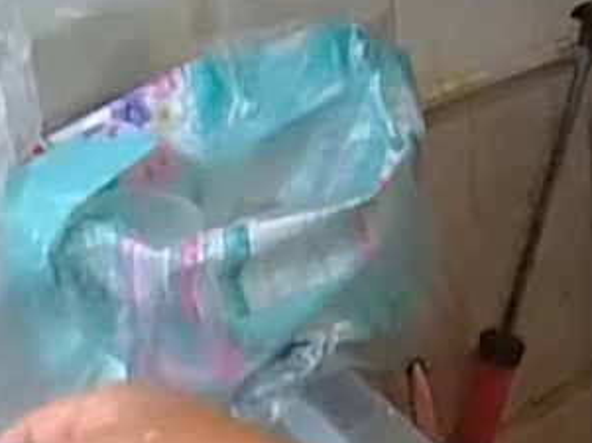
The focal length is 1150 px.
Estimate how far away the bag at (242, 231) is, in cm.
63.3
